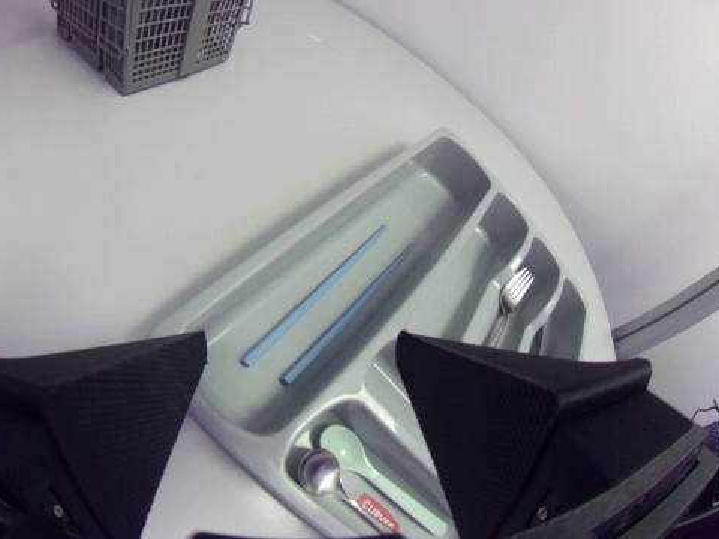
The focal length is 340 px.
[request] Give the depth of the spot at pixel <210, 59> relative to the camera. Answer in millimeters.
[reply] 291 mm or so.
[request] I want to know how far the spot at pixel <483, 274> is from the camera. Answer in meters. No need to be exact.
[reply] 0.34 m from the camera.
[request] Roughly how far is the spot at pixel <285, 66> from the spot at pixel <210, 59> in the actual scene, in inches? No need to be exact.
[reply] Somewhere around 4 in.
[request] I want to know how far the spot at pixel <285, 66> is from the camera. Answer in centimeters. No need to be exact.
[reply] 37 cm.
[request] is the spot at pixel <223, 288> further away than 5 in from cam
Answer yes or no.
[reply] yes
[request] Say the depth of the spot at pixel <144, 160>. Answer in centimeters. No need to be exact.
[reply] It's 22 cm away.
